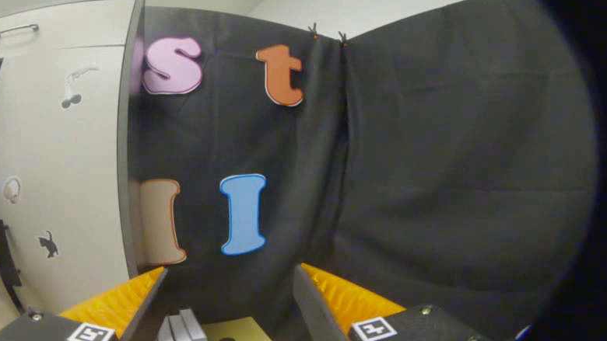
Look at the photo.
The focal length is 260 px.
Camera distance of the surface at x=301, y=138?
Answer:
91.4 cm or so.
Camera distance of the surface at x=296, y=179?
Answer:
91.8 cm or so.
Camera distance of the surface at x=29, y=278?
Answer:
20.4 cm or so.
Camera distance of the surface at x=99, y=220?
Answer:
30.0 cm or so.
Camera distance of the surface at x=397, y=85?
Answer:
81.1 cm or so.
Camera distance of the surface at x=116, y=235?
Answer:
31.9 cm or so.
